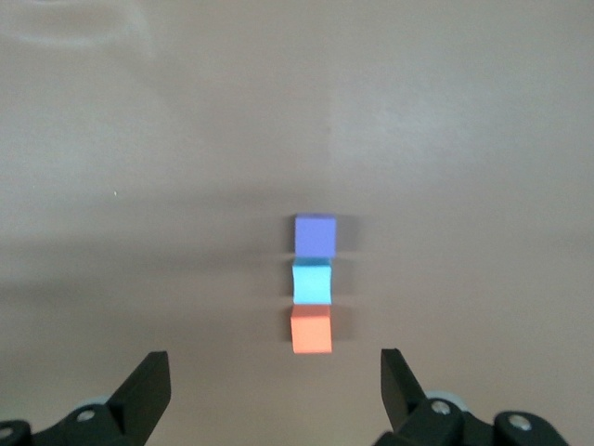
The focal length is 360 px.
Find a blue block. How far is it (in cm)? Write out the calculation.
Position in the image: (312, 273)
Endpoints: (293, 281), (330, 281)
Span in the image = 330 - 293 = 37 px
True span ~ 5.9 cm
Distance = focal length * true span / span in the image = 360 * 5.9 / 37 = 57.4 cm
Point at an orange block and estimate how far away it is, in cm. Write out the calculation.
Position in the image: (310, 320)
Endpoints: (292, 329), (331, 328)
Span in the image = sqrt((331 - 292)**2 + (329 - 328)**2) = 39 px
True span ~ 6.3 cm
Distance = focal length * true span / span in the image = 360 * 6.3 / 39 = 58.2 cm
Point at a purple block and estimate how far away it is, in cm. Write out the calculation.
Position in the image: (314, 228)
Endpoints: (295, 236), (335, 236)
Span in the image = 335 - 295 = 40 px
True span ~ 6.1 cm
Distance = focal length * true span / span in the image = 360 * 6.1 / 40 = 54.9 cm
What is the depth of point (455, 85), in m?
0.551
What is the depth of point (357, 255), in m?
0.614
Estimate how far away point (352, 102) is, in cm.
56.8
